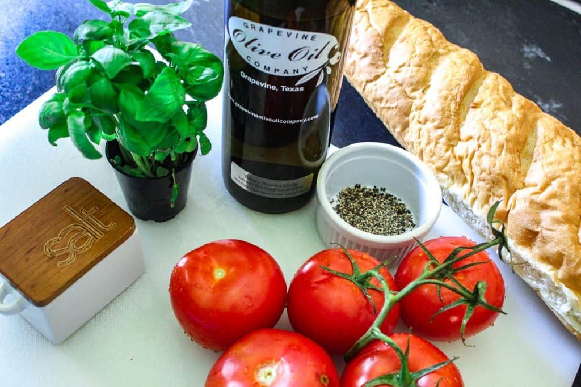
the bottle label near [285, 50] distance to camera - 577 mm
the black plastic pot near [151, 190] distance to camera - 636 mm
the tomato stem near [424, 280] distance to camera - 510 mm
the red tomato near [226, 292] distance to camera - 566 mm
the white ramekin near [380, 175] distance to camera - 702 mm
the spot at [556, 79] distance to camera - 893 mm
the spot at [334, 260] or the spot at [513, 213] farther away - The spot at [513, 213]
